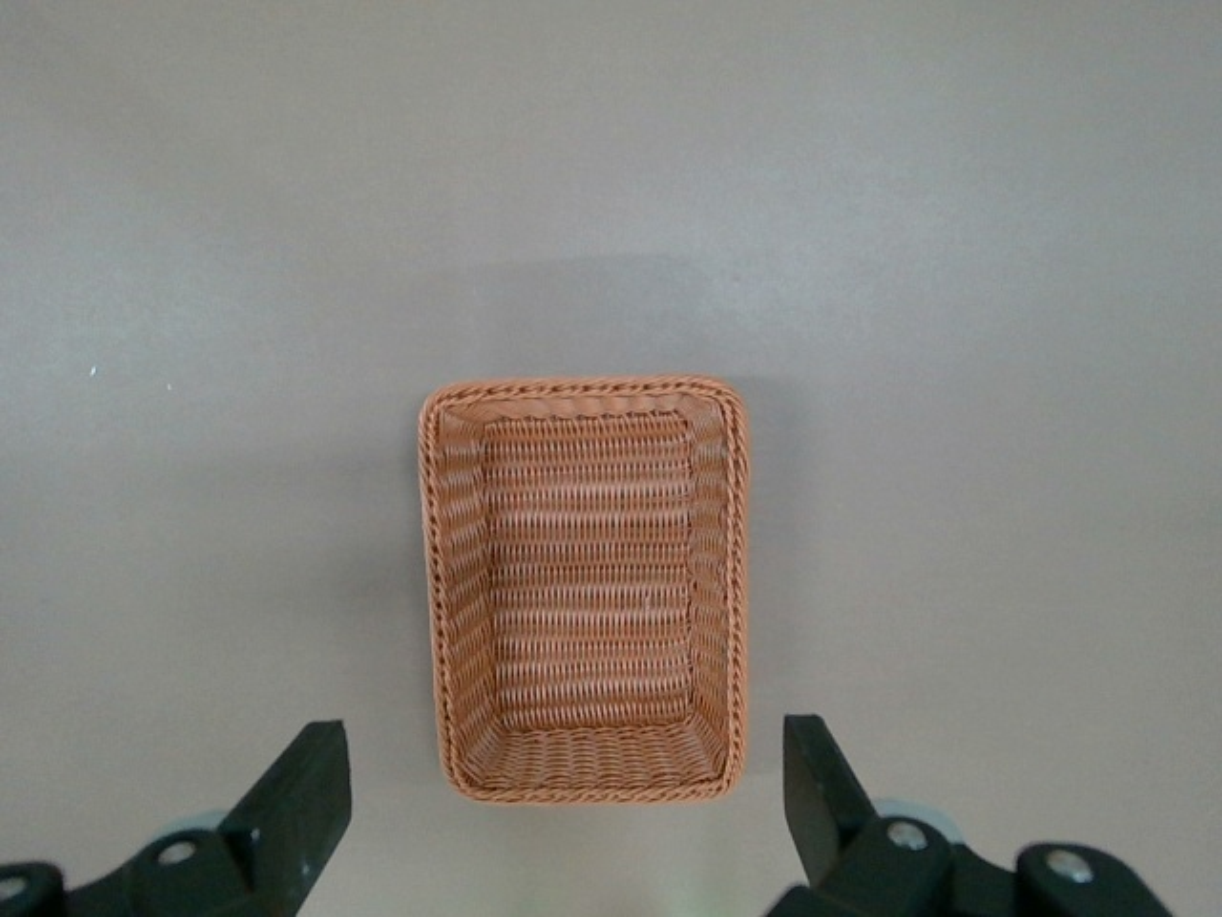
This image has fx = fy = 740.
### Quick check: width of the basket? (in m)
approx. 0.246 m

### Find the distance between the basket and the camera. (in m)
approx. 0.629 m

